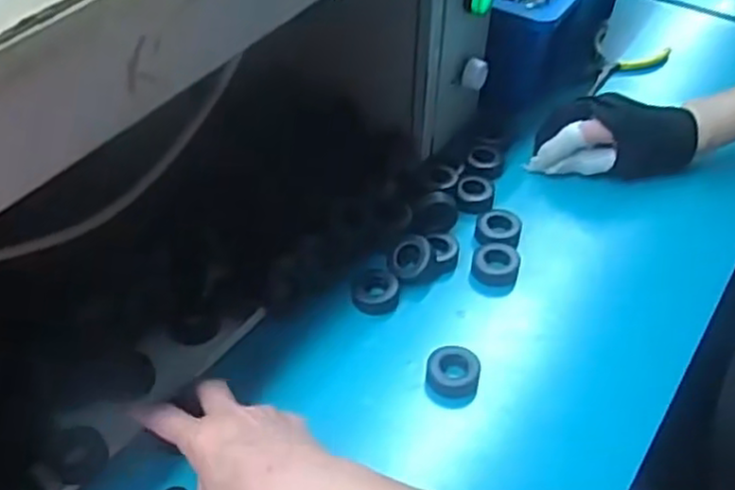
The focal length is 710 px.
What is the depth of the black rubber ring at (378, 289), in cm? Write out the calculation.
Edges: (350, 291), (400, 291)
Physical size ≈ 3.9 cm
Size in pixels = 400 - 350 = 50 px
Distance = focal length × physical size / size in pixels = 710 × 3.9 / 50 = 55.4 cm
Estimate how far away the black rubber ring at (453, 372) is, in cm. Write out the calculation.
Edges: (425, 372), (480, 372)
Physical size ≈ 3.8 cm
Size in pixels = 480 - 425 = 55 px
Distance = focal length × physical size / size in pixels = 710 × 3.8 / 55 = 49.1 cm
